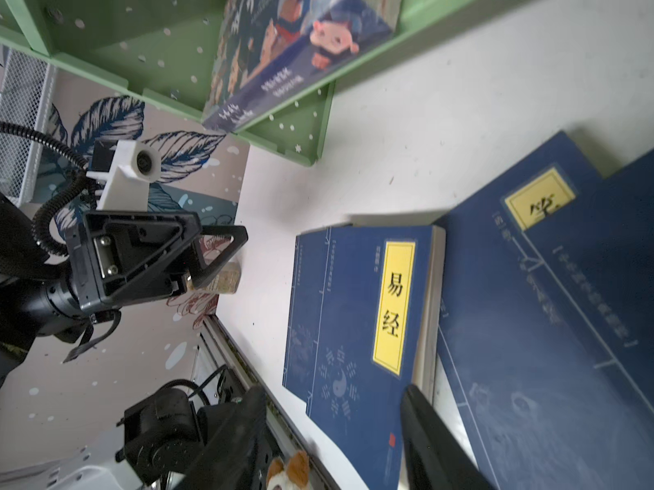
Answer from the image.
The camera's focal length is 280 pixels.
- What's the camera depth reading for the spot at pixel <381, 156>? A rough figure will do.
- In camera coordinates, the spot at pixel <381, 156> has a depth of 29 cm.
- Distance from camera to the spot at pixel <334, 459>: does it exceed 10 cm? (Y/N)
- Y
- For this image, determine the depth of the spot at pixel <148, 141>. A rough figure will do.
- The camera is separated from the spot at pixel <148, 141> by 57 cm.
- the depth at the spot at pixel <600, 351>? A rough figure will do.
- Measured from the camera, the spot at pixel <600, 351> is 13 cm away.
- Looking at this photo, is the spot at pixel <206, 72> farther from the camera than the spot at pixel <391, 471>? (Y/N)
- Y
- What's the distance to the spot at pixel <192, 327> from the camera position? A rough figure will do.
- The z-distance from the camera to the spot at pixel <192, 327> is 68 cm.
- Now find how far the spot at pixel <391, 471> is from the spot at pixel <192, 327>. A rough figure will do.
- distance from the spot at pixel <192, 327> to the spot at pixel <391, 471> is roughly 61 cm
